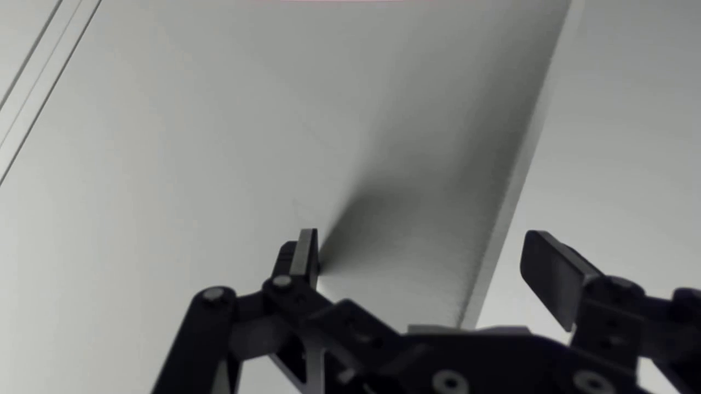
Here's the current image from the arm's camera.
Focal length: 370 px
Estimate the distance between the camera and the spot at pixel (x=632, y=57).
A: 37.9 cm
B: 71.7 cm
B
Estimate the distance between the camera and the spot at pixel (x=662, y=64).
A: 22.7 cm
B: 40.3 cm
C: 71.5 cm
D: 12.8 cm
C
Estimate the distance between the camera and the spot at pixel (x=23, y=237).
A: 27.0 cm
B: 49.2 cm
B
Estimate the distance between the camera and the spot at pixel (x=642, y=87).
A: 42.6 cm
B: 117.8 cm
C: 195.8 cm
D: 70.9 cm
D
Estimate the distance between the camera and the spot at pixel (x=62, y=83).
A: 50.9 cm
B: 28.5 cm
A
Estimate the distance between the camera and the spot at pixel (x=655, y=178).
A: 114.1 cm
B: 68.5 cm
C: 41.1 cm
B
